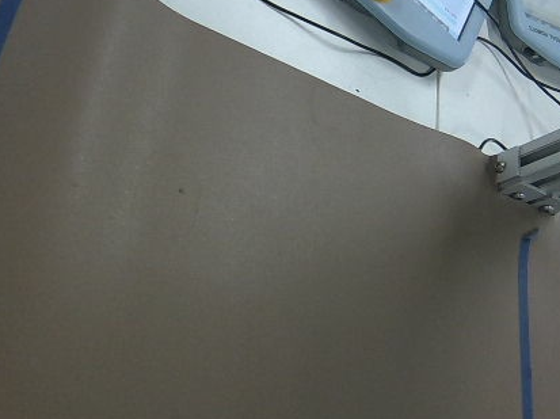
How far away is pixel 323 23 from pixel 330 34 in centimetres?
1.3

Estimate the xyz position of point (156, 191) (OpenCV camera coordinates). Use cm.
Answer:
(-7.0, -1.0, 35.4)

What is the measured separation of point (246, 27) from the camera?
21.99 inches

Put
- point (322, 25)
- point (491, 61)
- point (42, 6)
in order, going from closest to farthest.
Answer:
point (42, 6)
point (322, 25)
point (491, 61)

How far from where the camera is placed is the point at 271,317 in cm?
37.0

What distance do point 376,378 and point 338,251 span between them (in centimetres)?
8.0

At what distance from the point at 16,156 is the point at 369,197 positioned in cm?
22.8

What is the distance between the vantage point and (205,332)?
0.35 m

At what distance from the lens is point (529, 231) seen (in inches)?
20.07

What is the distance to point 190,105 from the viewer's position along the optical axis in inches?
14.99

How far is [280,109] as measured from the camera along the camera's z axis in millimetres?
415

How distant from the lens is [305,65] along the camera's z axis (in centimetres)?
58.4

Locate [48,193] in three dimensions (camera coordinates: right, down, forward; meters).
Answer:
(-0.120, -0.008, 0.321)

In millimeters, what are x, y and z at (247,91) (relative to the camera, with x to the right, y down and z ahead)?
(-21, -77, 405)

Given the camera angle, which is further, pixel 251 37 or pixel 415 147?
pixel 251 37

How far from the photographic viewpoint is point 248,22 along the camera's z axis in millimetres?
562

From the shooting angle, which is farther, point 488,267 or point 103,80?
point 488,267

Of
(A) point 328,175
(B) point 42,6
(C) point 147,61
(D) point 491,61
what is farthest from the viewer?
(D) point 491,61

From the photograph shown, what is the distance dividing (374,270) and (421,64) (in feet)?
1.07

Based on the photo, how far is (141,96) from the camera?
1.196ft

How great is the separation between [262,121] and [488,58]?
0.43 meters

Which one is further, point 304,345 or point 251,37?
point 251,37

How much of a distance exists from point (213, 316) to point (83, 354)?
2.89 inches
